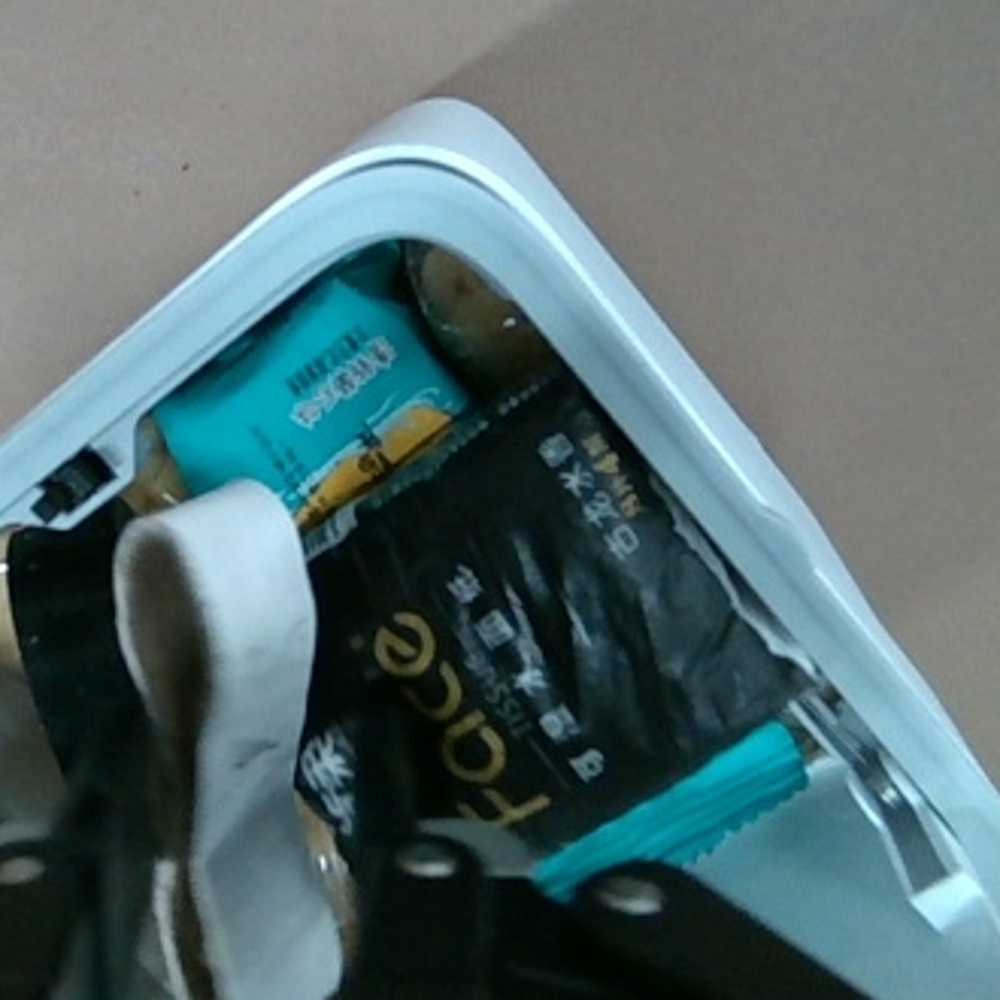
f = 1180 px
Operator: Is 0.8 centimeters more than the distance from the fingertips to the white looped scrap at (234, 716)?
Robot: Nope
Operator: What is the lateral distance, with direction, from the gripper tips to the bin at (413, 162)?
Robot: 0.8 inches to the right
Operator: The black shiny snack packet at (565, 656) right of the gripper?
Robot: Yep
